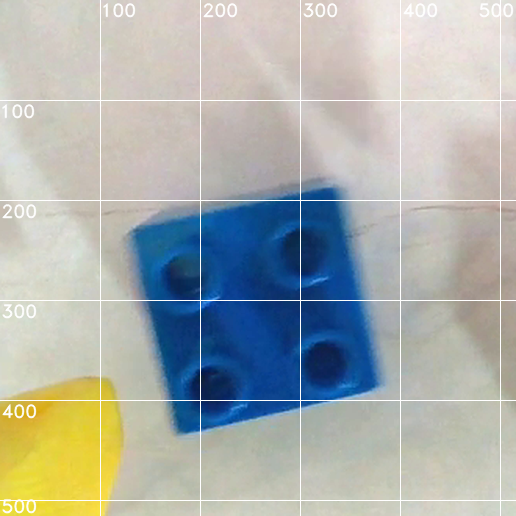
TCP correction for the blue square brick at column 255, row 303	Left by 1.3 cm / up by 1.5 cm.
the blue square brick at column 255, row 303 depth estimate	9.2 cm.
